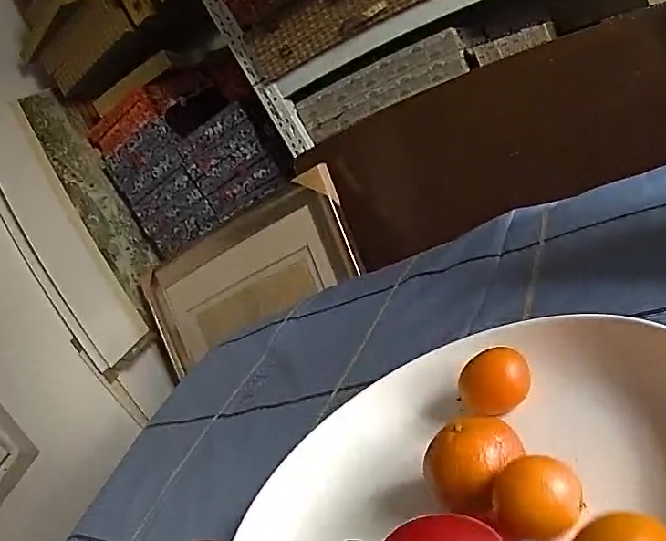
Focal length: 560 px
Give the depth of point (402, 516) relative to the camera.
26.4 centimeters
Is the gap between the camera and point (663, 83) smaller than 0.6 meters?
no
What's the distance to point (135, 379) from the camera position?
151.2 centimeters
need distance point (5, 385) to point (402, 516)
129.0 centimeters
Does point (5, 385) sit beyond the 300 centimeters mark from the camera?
no
